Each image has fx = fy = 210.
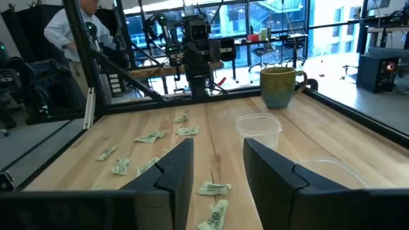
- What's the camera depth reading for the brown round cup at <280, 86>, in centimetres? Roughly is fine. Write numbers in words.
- fifty-eight centimetres
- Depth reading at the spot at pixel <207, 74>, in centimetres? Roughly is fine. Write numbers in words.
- seventy-four centimetres
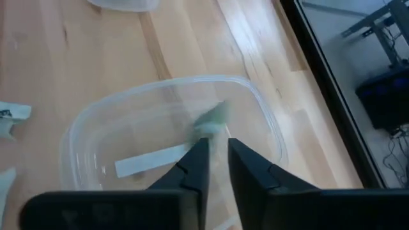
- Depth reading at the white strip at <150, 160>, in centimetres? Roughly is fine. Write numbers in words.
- sixteen centimetres
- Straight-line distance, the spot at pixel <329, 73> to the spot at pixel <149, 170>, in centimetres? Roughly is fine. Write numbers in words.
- twenty-eight centimetres
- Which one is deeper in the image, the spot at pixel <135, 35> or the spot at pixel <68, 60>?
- the spot at pixel <135, 35>
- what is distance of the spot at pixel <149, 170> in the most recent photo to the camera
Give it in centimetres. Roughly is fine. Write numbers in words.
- sixteen centimetres
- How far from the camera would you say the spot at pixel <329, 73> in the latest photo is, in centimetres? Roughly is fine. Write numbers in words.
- thirty centimetres
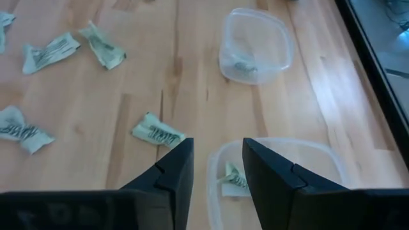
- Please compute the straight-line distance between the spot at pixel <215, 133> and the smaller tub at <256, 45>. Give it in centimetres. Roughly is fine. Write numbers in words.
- seventeen centimetres
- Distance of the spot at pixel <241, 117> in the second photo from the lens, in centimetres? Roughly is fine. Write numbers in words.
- twenty-two centimetres
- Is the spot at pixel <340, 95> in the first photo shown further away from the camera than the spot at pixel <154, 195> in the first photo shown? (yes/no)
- yes
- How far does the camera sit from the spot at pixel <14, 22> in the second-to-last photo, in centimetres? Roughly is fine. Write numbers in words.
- fifteen centimetres
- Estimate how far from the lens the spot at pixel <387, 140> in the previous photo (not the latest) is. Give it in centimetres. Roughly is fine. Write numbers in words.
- two hundred eleven centimetres
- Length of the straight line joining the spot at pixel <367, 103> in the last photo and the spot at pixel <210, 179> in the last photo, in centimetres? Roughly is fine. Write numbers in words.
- thirty centimetres
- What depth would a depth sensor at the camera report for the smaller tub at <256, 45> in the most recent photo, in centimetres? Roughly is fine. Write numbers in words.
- thirty-two centimetres
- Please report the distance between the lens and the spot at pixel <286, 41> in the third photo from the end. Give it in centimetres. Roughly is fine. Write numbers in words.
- four hundred eight centimetres
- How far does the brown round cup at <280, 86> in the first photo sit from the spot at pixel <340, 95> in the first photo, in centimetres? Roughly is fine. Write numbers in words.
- two hundred eighty-seven centimetres
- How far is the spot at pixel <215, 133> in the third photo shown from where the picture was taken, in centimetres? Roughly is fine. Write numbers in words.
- twenty-four centimetres
